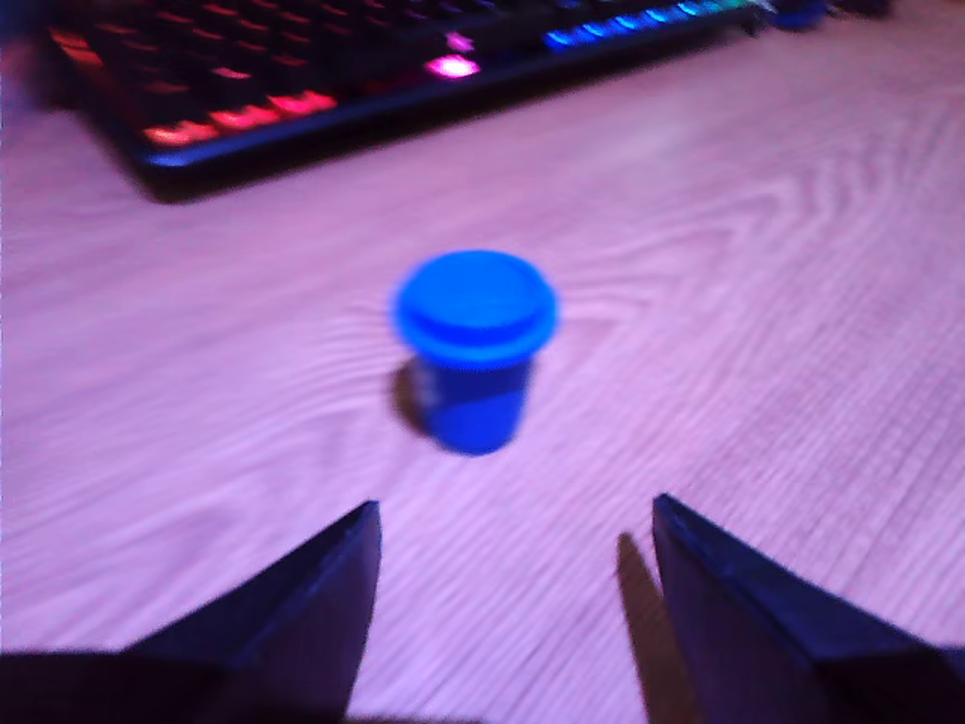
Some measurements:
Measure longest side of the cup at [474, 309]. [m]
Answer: approx. 0.047 m
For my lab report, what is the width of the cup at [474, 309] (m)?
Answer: approx. 0.031 m
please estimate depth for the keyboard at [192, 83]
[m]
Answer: approx. 0.247 m
